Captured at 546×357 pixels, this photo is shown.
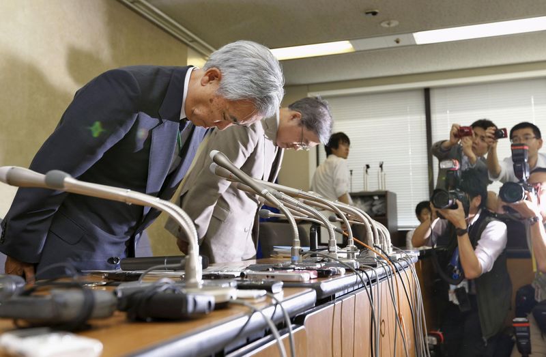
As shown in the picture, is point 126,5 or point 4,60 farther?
point 126,5

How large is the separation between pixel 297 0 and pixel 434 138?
2.85 m

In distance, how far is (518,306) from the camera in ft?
9.74

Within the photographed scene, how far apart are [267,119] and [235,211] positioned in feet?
1.41

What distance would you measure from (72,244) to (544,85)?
19.6 feet

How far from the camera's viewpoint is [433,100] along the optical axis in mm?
6363

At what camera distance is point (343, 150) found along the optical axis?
5398 mm

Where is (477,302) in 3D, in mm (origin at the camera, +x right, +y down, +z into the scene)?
(1187, 721, 3051)

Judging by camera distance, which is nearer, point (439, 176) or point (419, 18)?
point (439, 176)

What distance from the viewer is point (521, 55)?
564cm

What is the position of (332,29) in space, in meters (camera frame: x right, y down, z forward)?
(0.54, -1.36, 4.80)

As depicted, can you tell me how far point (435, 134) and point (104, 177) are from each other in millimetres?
5473

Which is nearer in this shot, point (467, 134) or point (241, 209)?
point (241, 209)

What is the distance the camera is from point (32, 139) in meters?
3.58

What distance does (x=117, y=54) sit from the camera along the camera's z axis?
14.3 feet

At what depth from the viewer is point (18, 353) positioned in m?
0.37

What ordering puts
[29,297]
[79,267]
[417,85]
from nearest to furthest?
1. [29,297]
2. [79,267]
3. [417,85]

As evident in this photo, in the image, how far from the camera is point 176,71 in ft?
4.75

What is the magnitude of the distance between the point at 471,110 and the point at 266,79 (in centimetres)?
539

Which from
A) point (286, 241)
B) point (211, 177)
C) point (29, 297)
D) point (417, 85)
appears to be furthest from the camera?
point (417, 85)

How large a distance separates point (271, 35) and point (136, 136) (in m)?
3.81

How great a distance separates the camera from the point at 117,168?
1.40 meters

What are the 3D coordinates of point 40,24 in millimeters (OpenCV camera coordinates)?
(-1585, -1052, 3584)
